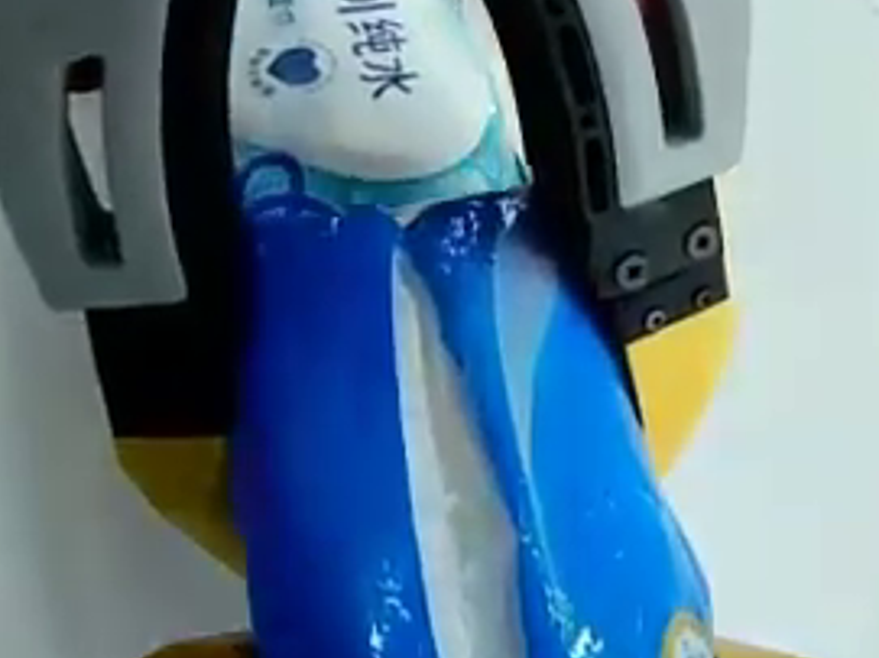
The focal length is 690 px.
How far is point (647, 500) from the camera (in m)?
0.090
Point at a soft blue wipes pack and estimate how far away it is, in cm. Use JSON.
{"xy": [471, 575], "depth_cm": 7.9}
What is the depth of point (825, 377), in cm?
23.3
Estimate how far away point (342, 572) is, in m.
0.078
